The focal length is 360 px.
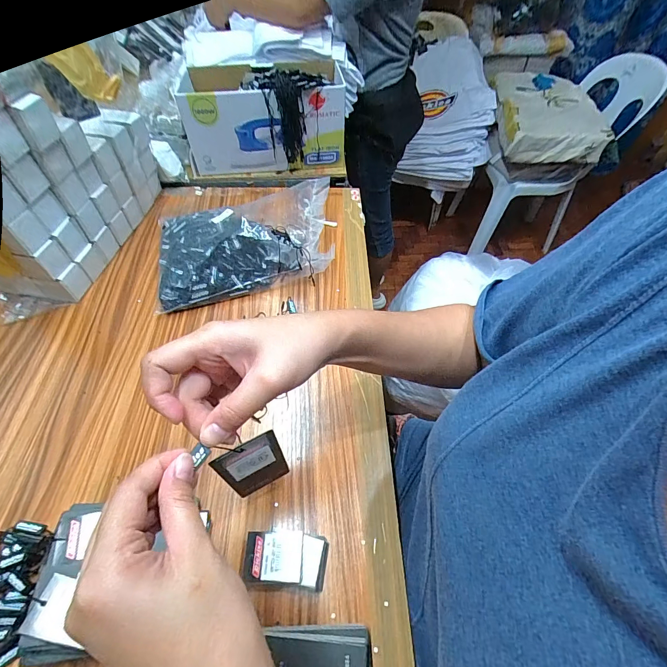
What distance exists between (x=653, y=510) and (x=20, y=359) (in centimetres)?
60.4

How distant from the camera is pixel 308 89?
56.1cm

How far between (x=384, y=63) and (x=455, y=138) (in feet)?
2.90

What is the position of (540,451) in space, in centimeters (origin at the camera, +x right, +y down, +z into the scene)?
(11.4, 6.5, 19.6)

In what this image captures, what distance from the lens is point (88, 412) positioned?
1.345ft

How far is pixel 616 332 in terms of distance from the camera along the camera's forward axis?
0.578 feet

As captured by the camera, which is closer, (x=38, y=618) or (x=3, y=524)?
(x=38, y=618)

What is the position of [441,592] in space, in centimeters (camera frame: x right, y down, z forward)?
(6.5, 15.6, 21.5)

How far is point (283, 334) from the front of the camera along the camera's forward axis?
0.742ft

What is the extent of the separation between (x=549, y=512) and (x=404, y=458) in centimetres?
29.0

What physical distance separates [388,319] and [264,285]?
0.28 meters

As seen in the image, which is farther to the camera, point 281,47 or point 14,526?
point 281,47

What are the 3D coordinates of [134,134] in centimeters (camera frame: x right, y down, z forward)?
(-30.1, -30.2, 54.1)

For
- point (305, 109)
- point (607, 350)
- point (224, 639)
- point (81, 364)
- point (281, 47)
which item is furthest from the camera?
point (281, 47)

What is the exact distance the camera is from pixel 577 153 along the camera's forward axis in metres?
1.36

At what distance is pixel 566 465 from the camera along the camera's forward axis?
0.602ft

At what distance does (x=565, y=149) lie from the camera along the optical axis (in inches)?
53.40

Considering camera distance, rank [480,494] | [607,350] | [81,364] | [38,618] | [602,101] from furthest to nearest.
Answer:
1. [602,101]
2. [81,364]
3. [38,618]
4. [480,494]
5. [607,350]

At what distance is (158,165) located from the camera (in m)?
0.61

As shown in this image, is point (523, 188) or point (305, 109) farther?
point (523, 188)

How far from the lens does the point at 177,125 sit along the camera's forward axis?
0.63 m

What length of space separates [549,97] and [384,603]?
1.88 m
